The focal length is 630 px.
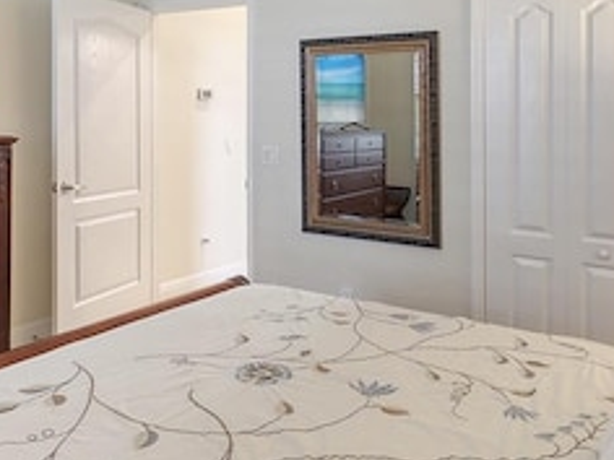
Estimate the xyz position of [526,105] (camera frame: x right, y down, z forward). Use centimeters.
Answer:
(103, -60, 293)

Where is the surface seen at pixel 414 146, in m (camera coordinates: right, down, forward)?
(0.56, -0.45, 3.27)

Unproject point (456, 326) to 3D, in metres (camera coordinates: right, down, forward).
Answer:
(0.46, 0.28, 2.01)

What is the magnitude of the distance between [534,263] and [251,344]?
1715 mm

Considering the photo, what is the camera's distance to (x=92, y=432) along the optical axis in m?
1.31

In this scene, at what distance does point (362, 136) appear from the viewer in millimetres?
3464

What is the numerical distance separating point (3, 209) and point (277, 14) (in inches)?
70.9

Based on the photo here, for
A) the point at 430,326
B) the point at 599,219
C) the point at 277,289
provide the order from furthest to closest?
the point at 599,219, the point at 277,289, the point at 430,326

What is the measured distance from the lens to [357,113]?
3.41 metres

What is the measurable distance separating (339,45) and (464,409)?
2397 mm

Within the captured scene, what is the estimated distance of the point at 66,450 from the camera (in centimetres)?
124

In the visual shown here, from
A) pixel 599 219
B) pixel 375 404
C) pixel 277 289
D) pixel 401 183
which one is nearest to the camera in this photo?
pixel 375 404

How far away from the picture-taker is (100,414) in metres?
1.39

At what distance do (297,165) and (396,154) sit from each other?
611 millimetres

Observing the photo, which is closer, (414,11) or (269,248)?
(414,11)

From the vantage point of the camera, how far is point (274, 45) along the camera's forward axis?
3595 millimetres

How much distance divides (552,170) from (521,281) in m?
0.55

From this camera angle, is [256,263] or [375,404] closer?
[375,404]

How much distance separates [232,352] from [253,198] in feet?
6.98

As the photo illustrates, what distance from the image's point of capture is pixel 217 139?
5264 mm

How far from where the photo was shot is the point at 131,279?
13.1 feet

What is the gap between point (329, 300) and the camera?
2.28 metres

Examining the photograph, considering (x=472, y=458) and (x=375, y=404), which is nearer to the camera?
(x=472, y=458)
